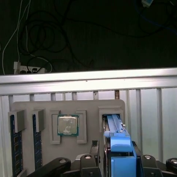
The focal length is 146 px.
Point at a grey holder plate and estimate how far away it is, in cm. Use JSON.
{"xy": [87, 107], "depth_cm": 26.9}
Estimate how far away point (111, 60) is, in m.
1.100
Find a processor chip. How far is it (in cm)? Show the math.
Pixel: (68, 124)
Edges: (57, 125), (78, 125)
Apparent size = 78 - 57 = 21 px
Physical size ≈ 3.6 cm
Distance from the camera = focal length × physical size / apparent size = 146 × 3.6 / 21 = 25.0 cm
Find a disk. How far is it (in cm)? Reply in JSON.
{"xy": [114, 127], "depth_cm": 17.2}
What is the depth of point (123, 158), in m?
0.112
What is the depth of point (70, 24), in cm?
108.7
